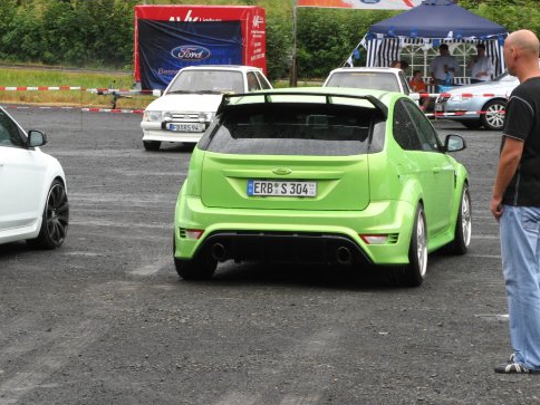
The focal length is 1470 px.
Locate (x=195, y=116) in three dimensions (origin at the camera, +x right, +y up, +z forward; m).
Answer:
(-1.28, 1.48, 25.28)

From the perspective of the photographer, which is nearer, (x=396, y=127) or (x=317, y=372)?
(x=317, y=372)

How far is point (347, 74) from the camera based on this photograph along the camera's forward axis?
1097 inches

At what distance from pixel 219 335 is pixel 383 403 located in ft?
6.56

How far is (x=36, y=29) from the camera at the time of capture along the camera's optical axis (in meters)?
60.8

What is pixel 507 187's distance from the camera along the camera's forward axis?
7484 millimetres

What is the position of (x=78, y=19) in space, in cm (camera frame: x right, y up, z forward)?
(-784, 750, 6002)

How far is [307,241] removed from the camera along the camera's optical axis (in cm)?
1030

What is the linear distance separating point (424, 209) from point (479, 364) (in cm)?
342

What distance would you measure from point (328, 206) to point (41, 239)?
11.2 feet

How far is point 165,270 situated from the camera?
1154 centimetres

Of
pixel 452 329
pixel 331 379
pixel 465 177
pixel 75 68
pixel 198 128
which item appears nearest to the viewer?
pixel 331 379

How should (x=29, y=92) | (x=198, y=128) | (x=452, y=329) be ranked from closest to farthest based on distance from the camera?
1. (x=452, y=329)
2. (x=198, y=128)
3. (x=29, y=92)

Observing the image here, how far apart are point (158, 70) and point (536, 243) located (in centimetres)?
3421

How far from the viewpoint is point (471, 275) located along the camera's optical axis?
11470 mm

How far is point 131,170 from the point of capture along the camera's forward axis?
21569mm

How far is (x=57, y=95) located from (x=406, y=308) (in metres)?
34.3

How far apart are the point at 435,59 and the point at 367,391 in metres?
30.4

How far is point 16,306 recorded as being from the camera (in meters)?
9.63

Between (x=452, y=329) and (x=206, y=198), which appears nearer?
(x=452, y=329)

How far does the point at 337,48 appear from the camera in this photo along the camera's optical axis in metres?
57.2

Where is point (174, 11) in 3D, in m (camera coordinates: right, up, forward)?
(-2.65, 5.30, 40.68)

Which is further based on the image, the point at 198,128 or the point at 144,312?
the point at 198,128
